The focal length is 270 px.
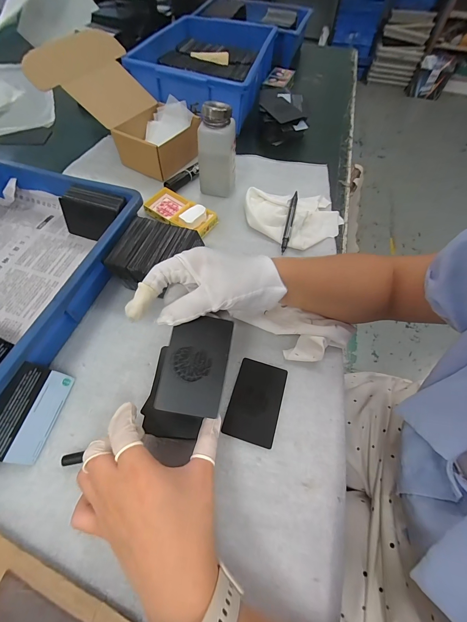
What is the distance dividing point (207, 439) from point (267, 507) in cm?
9.0

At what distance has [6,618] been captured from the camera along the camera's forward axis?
0.200 meters

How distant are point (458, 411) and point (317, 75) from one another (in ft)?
2.884

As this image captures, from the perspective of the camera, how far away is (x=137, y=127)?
0.481 m

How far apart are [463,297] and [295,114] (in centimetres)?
44.6

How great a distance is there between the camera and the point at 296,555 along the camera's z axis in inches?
9.01

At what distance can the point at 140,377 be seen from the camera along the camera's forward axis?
0.991ft

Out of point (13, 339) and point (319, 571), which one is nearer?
point (319, 571)

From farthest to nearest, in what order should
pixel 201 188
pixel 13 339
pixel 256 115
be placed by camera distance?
1. pixel 256 115
2. pixel 201 188
3. pixel 13 339

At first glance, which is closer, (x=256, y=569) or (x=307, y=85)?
(x=256, y=569)

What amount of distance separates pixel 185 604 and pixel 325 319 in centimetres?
27.5

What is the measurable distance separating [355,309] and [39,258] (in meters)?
0.426

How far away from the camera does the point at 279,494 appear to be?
25.2 centimetres

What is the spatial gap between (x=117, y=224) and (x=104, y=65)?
0.340 metres

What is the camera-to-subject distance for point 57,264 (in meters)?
0.372

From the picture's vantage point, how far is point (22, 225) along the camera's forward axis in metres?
0.406

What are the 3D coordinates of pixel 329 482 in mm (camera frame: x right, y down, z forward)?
(93, 165, 260)

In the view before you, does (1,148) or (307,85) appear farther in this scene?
(307,85)

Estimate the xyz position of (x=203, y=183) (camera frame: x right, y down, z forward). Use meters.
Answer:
(-0.049, -0.211, 0.445)

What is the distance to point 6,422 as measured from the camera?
0.812 ft

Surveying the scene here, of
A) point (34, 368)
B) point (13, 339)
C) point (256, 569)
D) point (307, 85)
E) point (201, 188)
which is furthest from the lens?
point (307, 85)

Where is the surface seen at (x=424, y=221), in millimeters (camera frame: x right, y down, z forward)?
(1062, -496, 1494)

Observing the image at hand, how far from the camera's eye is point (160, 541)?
173 mm
